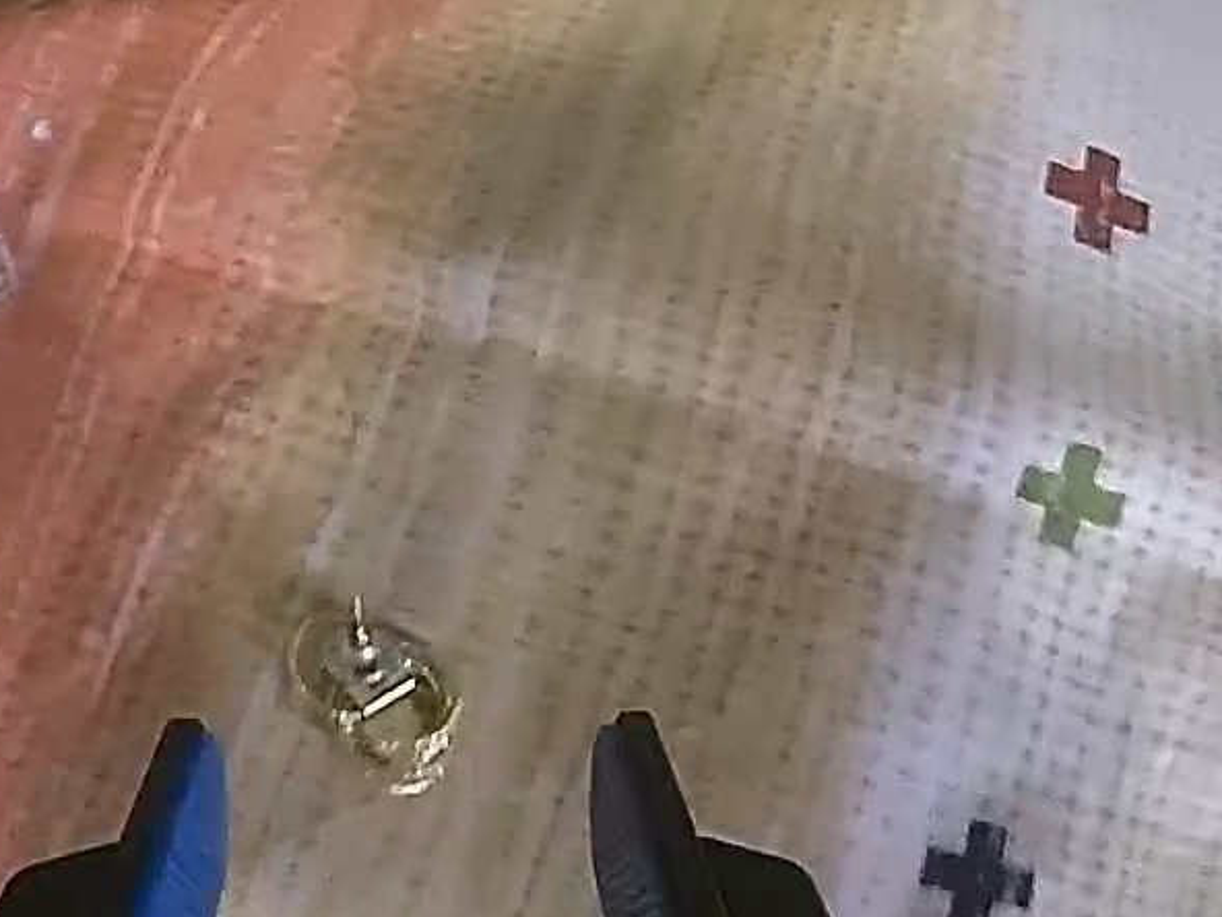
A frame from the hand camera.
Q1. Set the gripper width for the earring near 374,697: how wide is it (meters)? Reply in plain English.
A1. The estimated width of the earring near 374,697 is 0.017 meters.

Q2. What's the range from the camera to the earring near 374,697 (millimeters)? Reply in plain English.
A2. The range from the camera to the earring near 374,697 is 173 millimeters.

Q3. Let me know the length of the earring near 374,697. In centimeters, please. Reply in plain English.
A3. The real-world length of the earring near 374,697 comes to approximately 2.8 centimeters.

